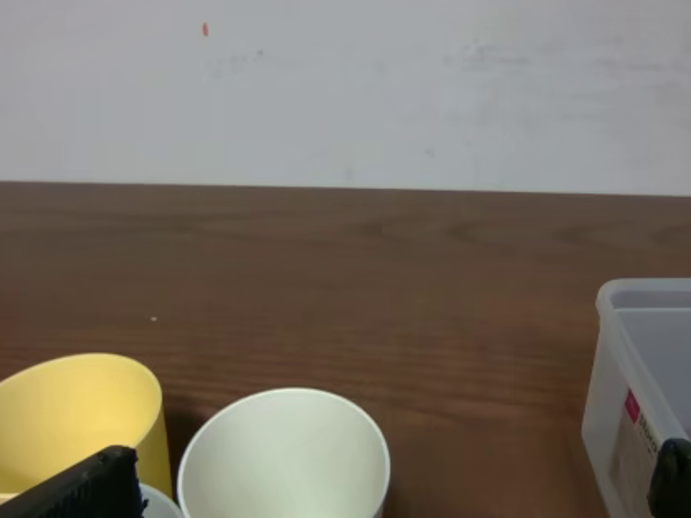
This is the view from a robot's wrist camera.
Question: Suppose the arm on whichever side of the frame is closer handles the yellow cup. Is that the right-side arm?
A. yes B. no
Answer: B

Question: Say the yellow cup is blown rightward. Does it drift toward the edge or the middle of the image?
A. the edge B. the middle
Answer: B

